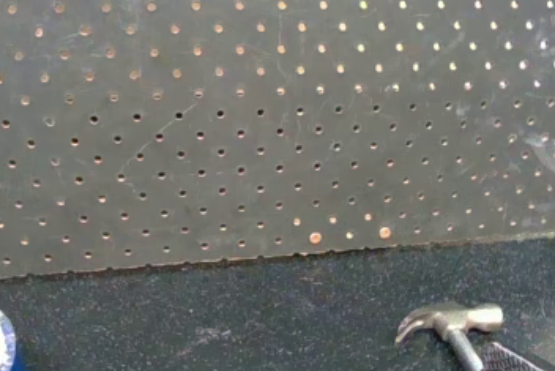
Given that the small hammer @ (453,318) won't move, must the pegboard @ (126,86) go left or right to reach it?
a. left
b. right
b
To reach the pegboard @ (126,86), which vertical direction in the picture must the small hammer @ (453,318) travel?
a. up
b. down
a
